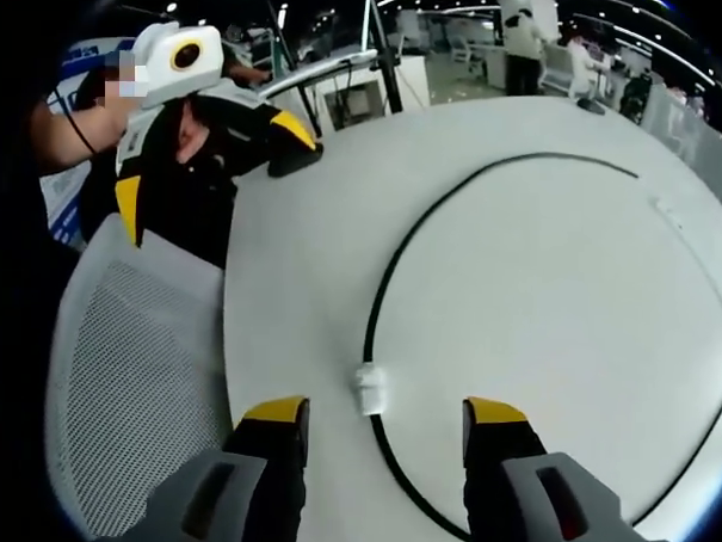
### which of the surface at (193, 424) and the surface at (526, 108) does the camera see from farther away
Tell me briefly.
The surface at (526, 108) is the farther one.

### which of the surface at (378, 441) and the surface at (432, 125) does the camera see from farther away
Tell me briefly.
The surface at (432, 125) is the farther one.

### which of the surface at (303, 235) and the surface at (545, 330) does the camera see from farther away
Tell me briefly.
The surface at (303, 235) is the farther one.

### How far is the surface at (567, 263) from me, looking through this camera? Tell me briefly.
I'd estimate 6.6 in.

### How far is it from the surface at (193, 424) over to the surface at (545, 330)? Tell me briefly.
Somewhere around 11.8 in.

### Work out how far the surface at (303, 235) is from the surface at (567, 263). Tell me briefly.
My estimate is 10.5 in.

